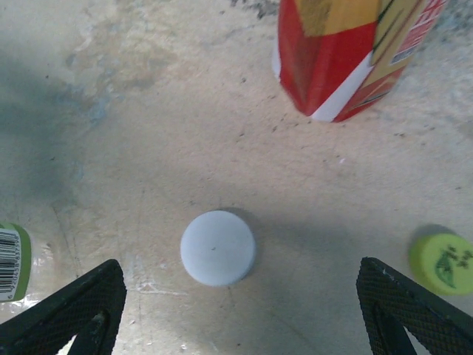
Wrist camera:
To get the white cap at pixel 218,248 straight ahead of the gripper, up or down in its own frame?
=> down
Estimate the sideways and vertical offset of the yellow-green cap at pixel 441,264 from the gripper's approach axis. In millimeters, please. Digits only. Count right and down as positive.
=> [100, 32]
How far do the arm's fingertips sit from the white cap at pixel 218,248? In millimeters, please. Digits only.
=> 59
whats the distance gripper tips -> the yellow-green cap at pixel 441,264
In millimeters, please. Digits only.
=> 112
